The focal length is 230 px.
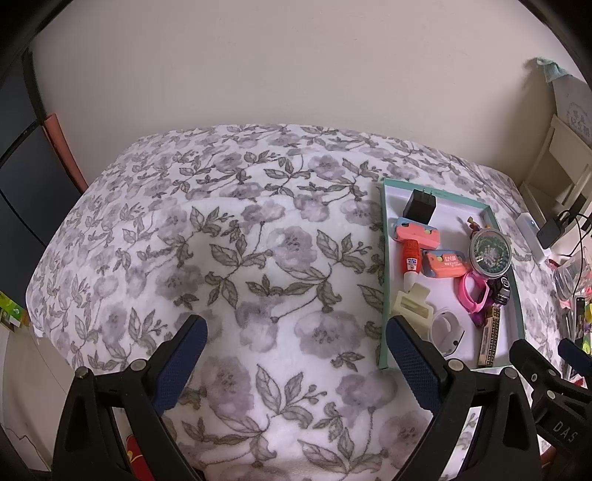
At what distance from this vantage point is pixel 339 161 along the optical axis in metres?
0.415

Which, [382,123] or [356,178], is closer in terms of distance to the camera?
[356,178]

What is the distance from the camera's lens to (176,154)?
49.4cm

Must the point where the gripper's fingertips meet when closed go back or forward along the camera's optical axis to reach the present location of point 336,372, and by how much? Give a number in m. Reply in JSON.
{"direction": "forward", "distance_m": 0.089}

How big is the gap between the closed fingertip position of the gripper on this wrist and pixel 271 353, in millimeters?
131

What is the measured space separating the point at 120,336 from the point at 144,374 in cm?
27.4

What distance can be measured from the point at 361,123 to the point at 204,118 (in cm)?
46.2

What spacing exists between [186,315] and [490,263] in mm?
411

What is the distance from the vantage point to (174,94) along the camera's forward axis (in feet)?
1.657

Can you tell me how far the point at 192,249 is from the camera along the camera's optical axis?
31.9 centimetres

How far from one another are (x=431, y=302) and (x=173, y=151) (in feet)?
2.180

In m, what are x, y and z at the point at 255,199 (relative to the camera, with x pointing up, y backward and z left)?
(0.089, -0.360, 0.065)

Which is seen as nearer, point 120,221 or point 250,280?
point 250,280

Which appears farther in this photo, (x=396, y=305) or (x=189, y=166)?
(x=189, y=166)

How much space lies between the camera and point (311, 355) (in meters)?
0.232

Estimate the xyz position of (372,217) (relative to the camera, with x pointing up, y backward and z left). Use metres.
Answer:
(0.057, -0.337, -0.120)

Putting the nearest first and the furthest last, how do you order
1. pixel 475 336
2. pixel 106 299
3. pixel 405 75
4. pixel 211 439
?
pixel 211 439, pixel 475 336, pixel 106 299, pixel 405 75

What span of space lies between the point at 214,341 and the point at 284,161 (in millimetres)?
347

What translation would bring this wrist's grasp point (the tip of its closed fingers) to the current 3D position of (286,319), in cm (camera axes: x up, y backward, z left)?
(-4.1, -12.6, 1.0)

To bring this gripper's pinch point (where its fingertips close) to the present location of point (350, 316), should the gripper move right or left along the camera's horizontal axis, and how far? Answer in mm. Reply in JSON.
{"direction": "right", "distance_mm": 65}

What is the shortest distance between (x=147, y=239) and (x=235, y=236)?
0.170 metres

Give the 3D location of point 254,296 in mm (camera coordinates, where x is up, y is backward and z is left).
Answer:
(-52, -275, 51)

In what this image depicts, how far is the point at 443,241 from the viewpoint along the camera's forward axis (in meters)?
0.304

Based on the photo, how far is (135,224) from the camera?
1.169 feet

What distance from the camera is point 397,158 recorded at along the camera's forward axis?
0.429m

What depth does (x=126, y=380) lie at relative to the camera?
0.056m

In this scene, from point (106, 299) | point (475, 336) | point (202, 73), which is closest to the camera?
point (475, 336)
